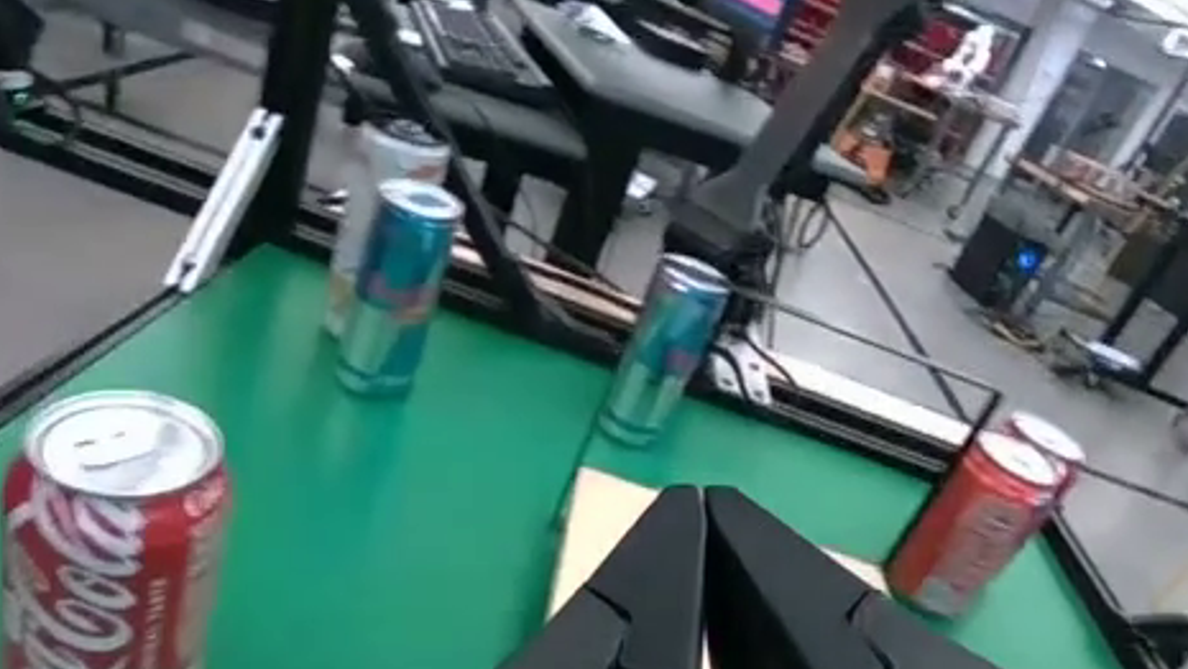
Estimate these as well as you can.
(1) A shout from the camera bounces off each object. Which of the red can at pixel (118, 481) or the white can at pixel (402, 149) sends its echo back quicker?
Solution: The red can
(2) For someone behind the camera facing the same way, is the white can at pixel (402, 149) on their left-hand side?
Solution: Yes
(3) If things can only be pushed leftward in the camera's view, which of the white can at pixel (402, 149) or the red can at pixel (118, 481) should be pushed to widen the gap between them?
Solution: The red can
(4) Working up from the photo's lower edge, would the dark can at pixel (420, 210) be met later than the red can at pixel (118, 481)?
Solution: Yes
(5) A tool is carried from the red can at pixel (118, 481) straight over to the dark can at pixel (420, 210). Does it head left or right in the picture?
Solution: Right
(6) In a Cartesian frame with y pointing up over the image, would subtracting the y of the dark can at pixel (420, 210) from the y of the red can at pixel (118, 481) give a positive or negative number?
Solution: Negative
